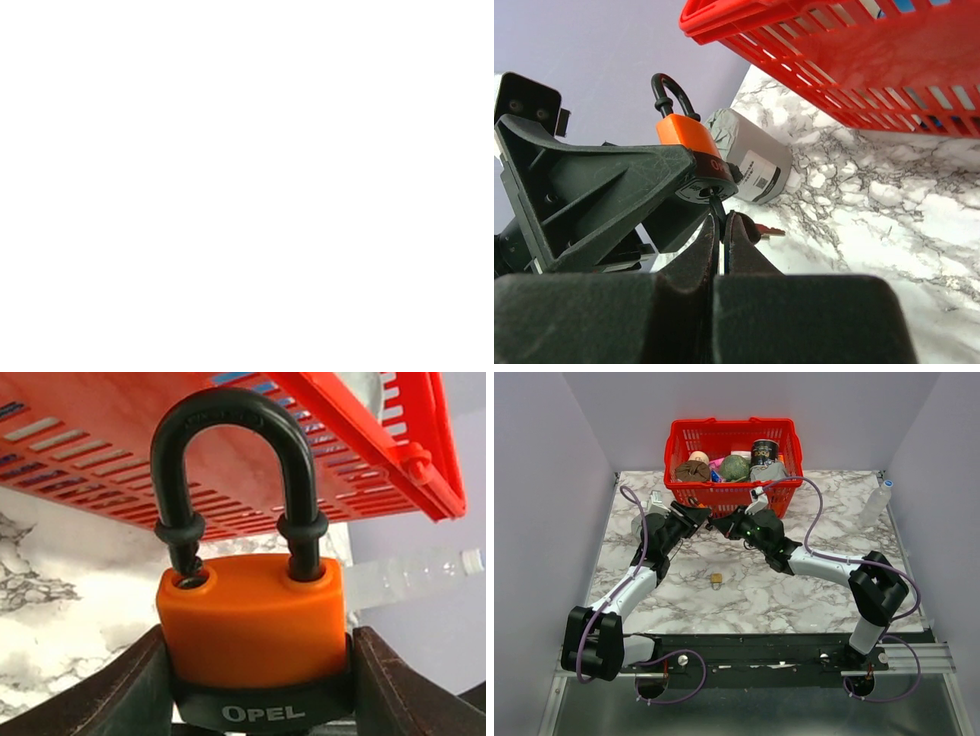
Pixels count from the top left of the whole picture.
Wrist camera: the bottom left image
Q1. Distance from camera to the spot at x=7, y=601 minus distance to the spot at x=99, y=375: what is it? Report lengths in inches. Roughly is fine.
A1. 5 in

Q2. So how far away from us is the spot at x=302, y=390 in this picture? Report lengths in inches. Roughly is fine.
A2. 8 in

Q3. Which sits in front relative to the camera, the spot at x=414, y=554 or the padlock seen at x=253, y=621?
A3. the padlock seen at x=253, y=621

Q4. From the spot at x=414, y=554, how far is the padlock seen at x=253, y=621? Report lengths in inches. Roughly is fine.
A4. 25 in

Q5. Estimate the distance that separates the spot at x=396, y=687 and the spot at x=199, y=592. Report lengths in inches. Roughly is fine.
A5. 2 in

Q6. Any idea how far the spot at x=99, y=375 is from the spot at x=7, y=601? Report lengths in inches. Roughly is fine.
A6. 7 in

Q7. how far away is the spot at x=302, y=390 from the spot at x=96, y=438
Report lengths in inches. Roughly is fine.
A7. 5 in

